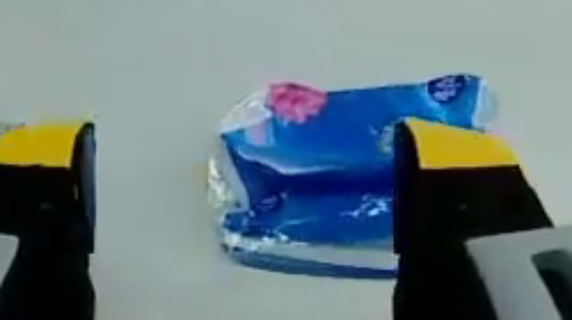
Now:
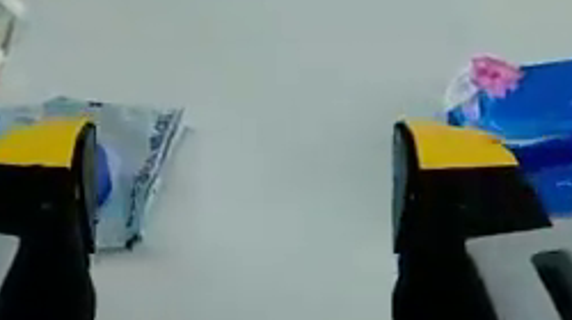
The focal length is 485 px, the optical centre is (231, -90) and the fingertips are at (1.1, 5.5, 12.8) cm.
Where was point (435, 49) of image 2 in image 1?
[256, 73]
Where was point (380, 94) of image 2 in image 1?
[198, 115]
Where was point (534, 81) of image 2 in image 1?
[336, 107]
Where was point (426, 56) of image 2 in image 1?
[246, 80]
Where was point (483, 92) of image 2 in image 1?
[279, 117]
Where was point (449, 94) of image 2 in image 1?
[229, 120]
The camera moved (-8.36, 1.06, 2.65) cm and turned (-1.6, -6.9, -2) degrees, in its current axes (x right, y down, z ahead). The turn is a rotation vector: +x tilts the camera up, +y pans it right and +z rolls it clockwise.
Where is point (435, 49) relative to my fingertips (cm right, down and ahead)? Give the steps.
In image 1: (256, 73)
Lens distortion: too large to triangulate
Depth by eye ≈ 28.0 cm
Right of the camera ≈ 13.0 cm
Down from the camera ≈ 8.8 cm
Offset = (right, down, depth) − fingertips = (13.0, 8.8, 28.0) − (1.1, 5.5, 12.8) = (11.9, 3.3, 15.2) cm
Between the fingers? no
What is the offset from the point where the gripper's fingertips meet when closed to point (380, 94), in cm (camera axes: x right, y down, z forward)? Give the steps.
In image 1: (198, 115)
Lens distortion: too large to triangulate
Depth by eye ≈ 27.0 cm
Right of the camera ≈ 9.1 cm
Down from the camera ≈ 11.2 cm
Offset = (right, down, depth) − fingertips = (9.1, 11.2, 27.0) − (1.1, 5.5, 12.8) = (8.0, 5.7, 14.2) cm
Between the fingers? no
